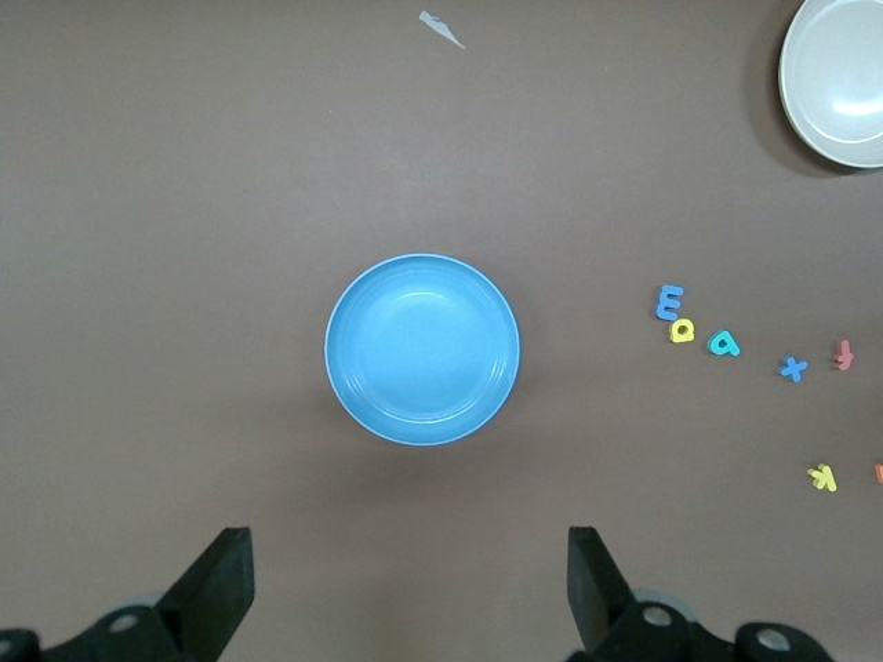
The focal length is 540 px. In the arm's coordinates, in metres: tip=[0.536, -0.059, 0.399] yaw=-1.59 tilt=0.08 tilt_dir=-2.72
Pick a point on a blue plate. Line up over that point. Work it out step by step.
Blue plate: pixel (421, 338)
Spot straight below the gripper: (422, 335)
Offset right in the picture ≈ -0.002 m
Offset up in the picture ≈ -0.002 m
Picture right, in the arm's axes = (cos(yaw), sin(yaw)) = (cos(-1.59), sin(-1.59)) = (-0.019, -1.000)
Picture up, in the arm's axes = (-sin(yaw), cos(yaw)) = (1.000, -0.019)
Move = offset right · picture right + offset up · picture up = -0.002 · (-0.019, -1.000) + (-0.002) · (1.000, -0.019) = (-0.002, 0.002) m
Goal = tip + move = (0.536, -0.059) + (-0.002, 0.002) = (0.534, -0.057) m
Distance to move = √((-0.002)² + 0.002²) = 0.003 m
Already lined up (within 0.02 m)? 0.003 < 0.02, so yes
